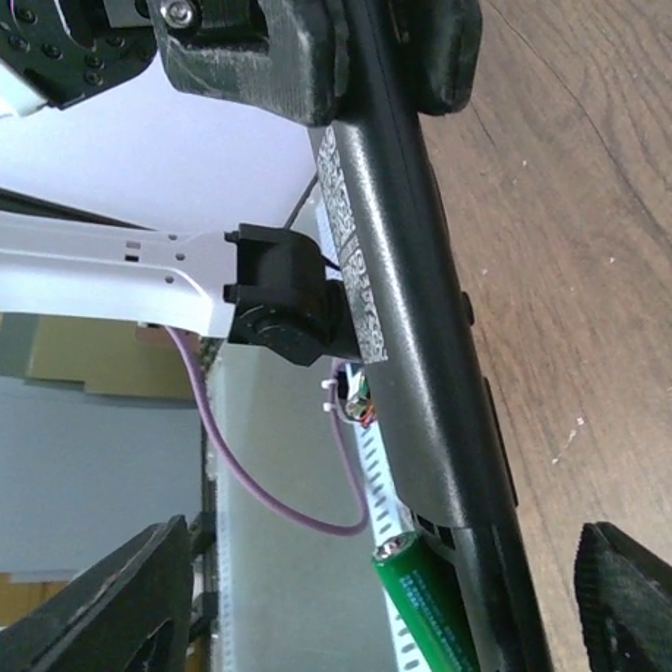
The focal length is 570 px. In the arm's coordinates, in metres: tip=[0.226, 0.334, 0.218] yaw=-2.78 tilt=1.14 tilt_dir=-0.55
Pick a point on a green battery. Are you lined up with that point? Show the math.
Green battery: at (429, 617)
Spot straight below the gripper: (428, 557)
Offset right in the image ≈ -0.005 m
Offset up in the image ≈ -0.010 m
Image right, in the arm's axes = (cos(yaw), sin(yaw)) = (cos(-2.78), sin(-2.78)) = (-0.935, -0.354)
Image up, in the arm's axes = (-sin(yaw), cos(yaw)) = (0.354, -0.935)
Move = offset right × image right + offset up × image up = -0.005 × (-0.935, -0.354) + (-0.010) × (0.354, -0.935) = (0.001, 0.011) m
Target = tip + move = (0.226, 0.334) + (0.001, 0.011) = (0.227, 0.345) m
Length of the move = √(0.001² + 0.011²) = 0.011 m
Lined up (within 0.02 m)? 0.011 < 0.02, so yes
